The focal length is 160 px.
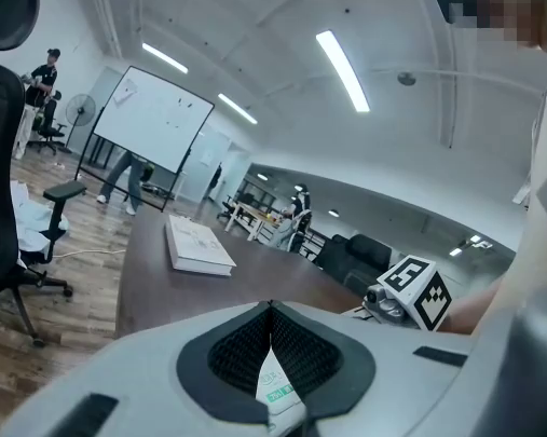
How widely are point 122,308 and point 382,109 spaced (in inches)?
152.66

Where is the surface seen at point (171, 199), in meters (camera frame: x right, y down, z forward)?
(-2.532, -0.494, 3.604)

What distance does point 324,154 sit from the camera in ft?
11.885

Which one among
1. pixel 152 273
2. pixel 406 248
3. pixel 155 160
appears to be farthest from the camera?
pixel 406 248

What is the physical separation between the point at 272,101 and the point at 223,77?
1.494m

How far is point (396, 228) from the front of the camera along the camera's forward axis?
453.9cm

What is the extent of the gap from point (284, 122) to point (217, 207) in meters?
3.459

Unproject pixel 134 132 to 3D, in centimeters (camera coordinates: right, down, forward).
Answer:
(-148.4, -94.6, 130.0)

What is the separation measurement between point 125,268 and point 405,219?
20.104 ft

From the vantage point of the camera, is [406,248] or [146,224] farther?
[406,248]

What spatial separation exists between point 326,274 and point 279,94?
13.907ft

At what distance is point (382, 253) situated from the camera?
105.1 cm

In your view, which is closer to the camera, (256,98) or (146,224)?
(146,224)

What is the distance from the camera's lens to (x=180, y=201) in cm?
389.5

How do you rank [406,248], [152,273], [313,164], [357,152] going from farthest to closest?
[406,248]
[313,164]
[357,152]
[152,273]

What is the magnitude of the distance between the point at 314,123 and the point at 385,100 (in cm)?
200.6

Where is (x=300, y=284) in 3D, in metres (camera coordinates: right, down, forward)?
(0.123, 0.295, 0.698)

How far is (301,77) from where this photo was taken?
9.031ft

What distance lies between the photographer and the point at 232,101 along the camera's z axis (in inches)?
133.48

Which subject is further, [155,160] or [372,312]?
[155,160]

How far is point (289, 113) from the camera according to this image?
4.088 m

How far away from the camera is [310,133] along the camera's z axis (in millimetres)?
4027

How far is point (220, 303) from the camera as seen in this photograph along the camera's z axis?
31.9 cm
